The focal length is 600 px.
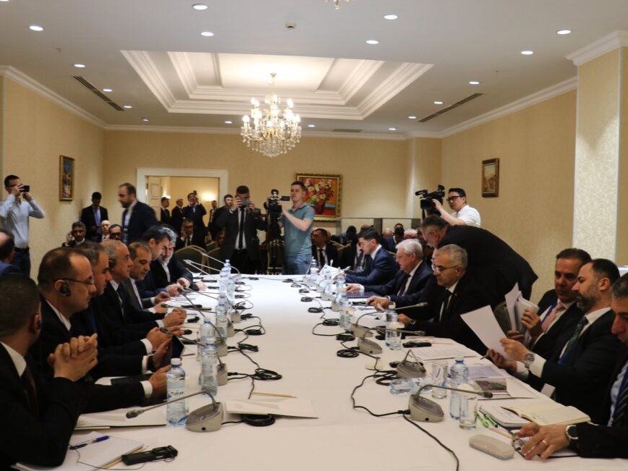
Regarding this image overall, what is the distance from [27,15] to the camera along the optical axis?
5.63 meters

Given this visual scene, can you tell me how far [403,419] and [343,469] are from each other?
18.1 inches

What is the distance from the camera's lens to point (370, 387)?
7.96 ft

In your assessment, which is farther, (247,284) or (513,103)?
(513,103)

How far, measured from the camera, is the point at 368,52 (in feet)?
21.6

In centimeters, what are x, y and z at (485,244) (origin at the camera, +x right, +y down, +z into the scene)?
(116, 6, 401)

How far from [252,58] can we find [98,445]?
716 centimetres

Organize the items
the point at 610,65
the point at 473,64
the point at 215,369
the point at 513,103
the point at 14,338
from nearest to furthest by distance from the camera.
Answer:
the point at 14,338 → the point at 215,369 → the point at 610,65 → the point at 473,64 → the point at 513,103

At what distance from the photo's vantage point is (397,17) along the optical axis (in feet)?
17.7

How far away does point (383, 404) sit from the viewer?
2.21 meters

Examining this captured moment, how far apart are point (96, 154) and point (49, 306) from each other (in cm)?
1021

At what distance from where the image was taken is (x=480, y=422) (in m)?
2.02

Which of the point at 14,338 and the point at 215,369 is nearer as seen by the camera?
the point at 14,338

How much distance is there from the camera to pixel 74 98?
9.66 m

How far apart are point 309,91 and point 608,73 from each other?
5468 mm

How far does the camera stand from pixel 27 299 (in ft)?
5.85

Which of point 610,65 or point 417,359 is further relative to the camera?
point 610,65

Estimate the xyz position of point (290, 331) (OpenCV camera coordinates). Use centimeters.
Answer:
(-14, 59, 367)

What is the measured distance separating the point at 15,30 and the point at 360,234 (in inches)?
167

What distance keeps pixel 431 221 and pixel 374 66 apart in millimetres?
4202

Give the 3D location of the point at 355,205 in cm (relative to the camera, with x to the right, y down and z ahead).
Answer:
(90, -64, 1280)

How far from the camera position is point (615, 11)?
5.13m

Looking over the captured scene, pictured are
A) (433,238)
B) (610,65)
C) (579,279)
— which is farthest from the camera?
(610,65)
